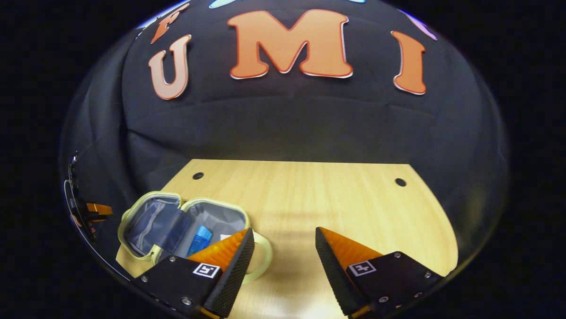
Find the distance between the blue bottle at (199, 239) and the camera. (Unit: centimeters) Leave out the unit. 26.6
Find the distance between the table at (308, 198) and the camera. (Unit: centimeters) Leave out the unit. 46.1
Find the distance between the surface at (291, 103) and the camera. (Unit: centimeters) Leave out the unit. 46.8
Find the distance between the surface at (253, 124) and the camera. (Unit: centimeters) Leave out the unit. 53.1
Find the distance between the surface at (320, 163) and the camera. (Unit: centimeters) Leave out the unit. 61.7
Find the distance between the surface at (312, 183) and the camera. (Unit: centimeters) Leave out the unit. 52.4
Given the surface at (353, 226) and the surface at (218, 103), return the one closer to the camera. surface at (353, 226)
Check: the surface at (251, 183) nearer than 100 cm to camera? yes
